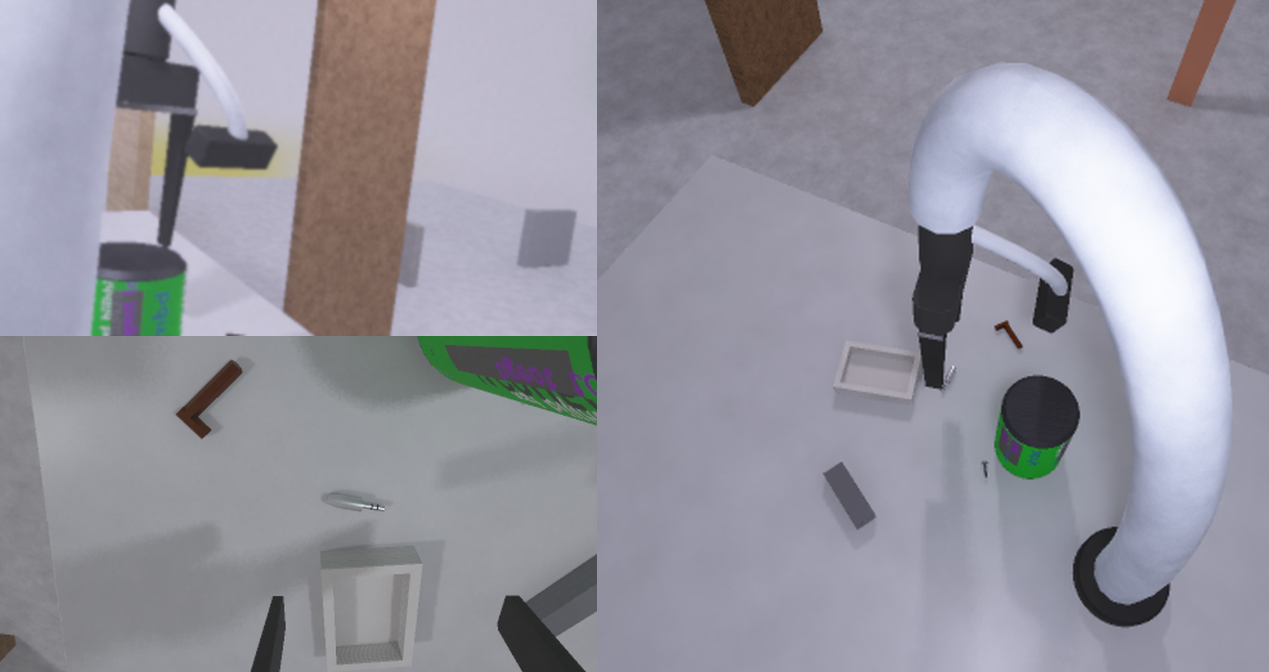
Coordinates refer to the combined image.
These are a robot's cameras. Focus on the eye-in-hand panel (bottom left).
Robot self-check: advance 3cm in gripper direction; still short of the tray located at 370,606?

Yes

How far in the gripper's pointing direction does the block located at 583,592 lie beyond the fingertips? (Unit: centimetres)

Roughly 6.9cm

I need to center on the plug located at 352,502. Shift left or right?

Left

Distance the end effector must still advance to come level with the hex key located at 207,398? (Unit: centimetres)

Roughly 6.9cm

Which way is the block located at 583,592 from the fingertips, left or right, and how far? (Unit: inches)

Right by 5.6in

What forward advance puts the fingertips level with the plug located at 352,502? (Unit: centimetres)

Roughly 7.2cm

